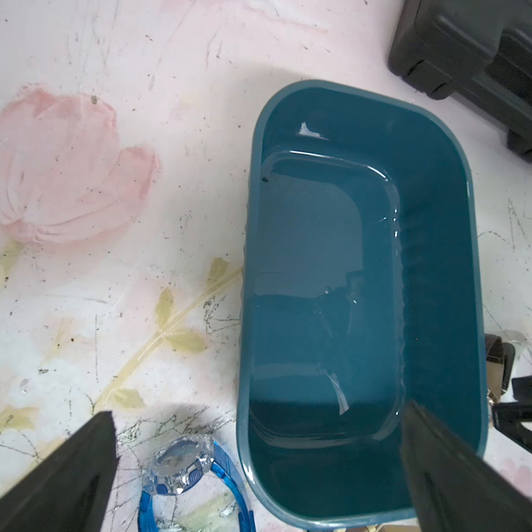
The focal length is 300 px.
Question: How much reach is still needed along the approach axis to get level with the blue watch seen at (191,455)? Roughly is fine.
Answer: approximately 5 cm

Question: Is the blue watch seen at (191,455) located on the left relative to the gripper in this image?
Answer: yes

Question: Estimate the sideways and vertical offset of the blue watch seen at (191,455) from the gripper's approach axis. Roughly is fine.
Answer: 4 cm to the left, 9 cm down

